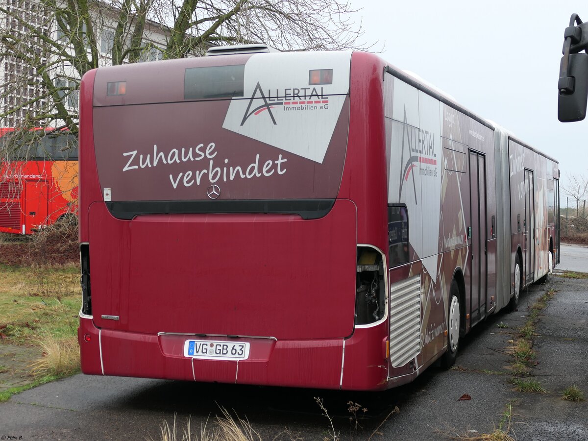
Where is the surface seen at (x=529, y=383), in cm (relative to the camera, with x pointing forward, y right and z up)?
(729, 233, -161)

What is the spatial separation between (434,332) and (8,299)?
9001 mm

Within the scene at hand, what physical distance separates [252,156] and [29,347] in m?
5.00

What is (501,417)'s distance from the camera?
244 inches

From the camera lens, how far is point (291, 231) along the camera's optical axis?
5703 mm

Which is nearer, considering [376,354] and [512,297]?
[376,354]

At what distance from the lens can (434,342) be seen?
7.17m

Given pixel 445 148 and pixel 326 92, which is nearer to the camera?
pixel 326 92

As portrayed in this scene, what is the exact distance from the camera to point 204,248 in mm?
5902

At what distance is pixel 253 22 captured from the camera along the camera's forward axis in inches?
572

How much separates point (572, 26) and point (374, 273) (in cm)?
249

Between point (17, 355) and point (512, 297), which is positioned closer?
point (17, 355)

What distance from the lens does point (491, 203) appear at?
10.6m

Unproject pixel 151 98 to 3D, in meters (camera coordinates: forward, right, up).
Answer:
(6.08, -1.18, 1.01)

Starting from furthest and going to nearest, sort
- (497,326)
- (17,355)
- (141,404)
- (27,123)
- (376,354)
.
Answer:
(27,123)
(497,326)
(17,355)
(141,404)
(376,354)

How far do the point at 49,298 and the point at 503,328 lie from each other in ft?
25.8

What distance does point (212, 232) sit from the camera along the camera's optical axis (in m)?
5.88

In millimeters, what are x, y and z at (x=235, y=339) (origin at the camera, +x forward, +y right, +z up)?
(5828, -462, -937)

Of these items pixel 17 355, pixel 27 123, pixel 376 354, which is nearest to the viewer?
pixel 376 354

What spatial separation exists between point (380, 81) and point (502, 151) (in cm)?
657

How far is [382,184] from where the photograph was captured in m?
5.65

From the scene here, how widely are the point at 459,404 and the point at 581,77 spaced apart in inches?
120

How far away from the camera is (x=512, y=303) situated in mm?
13312
